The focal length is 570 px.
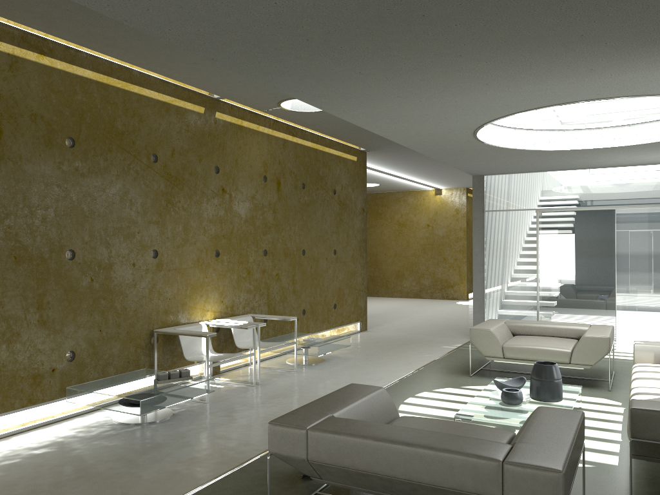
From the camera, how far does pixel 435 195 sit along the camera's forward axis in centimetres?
1710

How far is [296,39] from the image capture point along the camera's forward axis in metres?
3.30

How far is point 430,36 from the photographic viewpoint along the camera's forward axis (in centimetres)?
326

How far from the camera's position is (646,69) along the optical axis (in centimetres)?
388

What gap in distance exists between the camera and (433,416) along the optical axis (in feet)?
16.7

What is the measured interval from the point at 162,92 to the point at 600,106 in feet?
15.1

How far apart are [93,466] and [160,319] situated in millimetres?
2224

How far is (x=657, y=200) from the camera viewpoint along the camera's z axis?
8150mm

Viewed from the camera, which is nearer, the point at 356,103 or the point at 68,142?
the point at 356,103

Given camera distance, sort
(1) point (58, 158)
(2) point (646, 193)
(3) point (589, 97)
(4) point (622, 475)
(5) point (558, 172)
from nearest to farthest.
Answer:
(4) point (622, 475), (3) point (589, 97), (1) point (58, 158), (2) point (646, 193), (5) point (558, 172)

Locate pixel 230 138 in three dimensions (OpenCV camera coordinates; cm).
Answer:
(-123, -135, 707)

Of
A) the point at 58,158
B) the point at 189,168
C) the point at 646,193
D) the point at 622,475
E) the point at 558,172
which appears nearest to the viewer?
the point at 622,475

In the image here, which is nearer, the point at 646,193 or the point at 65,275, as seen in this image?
the point at 65,275

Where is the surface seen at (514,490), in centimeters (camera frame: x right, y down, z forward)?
(79, 103, 243)

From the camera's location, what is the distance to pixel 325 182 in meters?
9.19

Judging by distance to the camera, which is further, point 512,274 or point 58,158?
point 512,274

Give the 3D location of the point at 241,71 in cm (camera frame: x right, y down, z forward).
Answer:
(-60, -120, 388)

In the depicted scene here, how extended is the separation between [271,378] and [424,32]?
4532 mm

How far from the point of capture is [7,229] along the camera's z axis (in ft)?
15.0

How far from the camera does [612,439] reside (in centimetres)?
446

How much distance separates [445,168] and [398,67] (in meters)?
9.22

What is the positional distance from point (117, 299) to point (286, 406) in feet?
6.33

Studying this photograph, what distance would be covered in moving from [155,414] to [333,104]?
3164 millimetres
